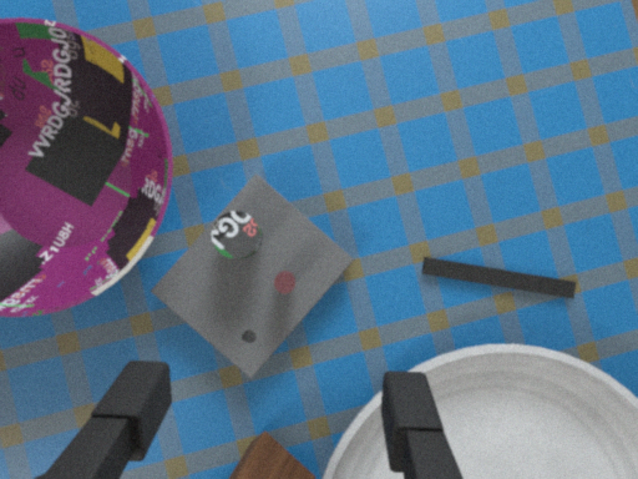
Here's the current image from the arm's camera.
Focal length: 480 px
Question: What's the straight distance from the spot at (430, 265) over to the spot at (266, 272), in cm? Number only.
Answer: 10.4

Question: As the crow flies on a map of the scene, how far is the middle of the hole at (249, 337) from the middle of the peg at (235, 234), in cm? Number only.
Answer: 5.9

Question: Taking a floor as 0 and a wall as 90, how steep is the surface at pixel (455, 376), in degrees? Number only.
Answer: 24

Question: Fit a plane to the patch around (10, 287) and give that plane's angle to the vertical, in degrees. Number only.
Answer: 36

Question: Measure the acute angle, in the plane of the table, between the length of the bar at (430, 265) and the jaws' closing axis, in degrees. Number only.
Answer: 7

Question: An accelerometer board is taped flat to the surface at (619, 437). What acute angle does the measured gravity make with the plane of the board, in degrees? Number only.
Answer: 66

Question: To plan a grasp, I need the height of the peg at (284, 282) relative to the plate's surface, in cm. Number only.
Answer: 2.4

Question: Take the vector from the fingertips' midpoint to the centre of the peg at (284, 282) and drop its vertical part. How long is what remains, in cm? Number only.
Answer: 1.7

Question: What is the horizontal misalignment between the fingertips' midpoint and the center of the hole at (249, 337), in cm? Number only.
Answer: 2.7

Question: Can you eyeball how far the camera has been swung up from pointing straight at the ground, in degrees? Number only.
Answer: 4

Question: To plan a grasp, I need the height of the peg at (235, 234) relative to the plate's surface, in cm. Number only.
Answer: 2.9

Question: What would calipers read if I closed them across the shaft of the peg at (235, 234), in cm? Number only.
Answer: 2.5

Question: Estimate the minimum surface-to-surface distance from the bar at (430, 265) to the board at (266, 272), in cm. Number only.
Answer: 4.6

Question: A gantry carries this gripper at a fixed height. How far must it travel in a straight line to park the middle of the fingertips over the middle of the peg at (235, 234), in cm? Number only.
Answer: 5.1

